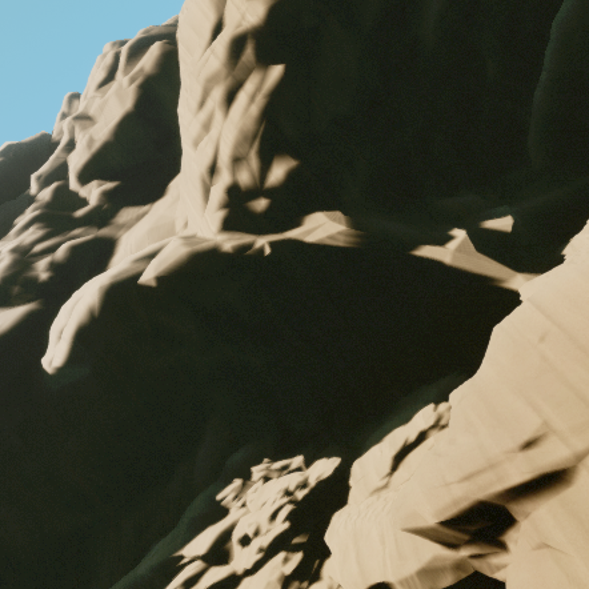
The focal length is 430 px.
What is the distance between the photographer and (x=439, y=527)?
9.12 metres

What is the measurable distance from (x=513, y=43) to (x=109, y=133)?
33056mm

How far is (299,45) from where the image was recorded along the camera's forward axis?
903 inches

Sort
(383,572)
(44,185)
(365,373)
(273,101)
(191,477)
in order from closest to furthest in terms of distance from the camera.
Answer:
(383,572) < (365,373) < (191,477) < (273,101) < (44,185)

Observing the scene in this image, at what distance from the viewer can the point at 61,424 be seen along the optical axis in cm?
2344

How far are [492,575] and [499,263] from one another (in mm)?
10875

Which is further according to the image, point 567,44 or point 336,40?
point 336,40

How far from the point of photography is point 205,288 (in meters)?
21.0

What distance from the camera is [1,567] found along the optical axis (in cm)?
2252

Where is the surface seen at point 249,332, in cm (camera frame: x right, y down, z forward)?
(-220, 193, 2091)

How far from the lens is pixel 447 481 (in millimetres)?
9196

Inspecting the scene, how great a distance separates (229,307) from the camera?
850 inches

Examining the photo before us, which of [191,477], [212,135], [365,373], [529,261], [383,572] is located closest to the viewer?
[383,572]

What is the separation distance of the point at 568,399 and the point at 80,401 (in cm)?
2349

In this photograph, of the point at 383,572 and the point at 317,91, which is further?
the point at 317,91

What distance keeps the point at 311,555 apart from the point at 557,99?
835 inches

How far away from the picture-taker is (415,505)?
31.1 feet

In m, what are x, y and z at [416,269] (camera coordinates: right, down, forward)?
(5.03, -0.96, 17.76)

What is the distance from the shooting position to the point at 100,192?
37.9 m

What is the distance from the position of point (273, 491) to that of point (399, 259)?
10621 millimetres

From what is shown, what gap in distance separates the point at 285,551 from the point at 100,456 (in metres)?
12.9

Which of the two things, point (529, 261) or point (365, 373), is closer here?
point (529, 261)

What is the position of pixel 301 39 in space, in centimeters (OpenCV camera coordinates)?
(37, -1307, 2300)
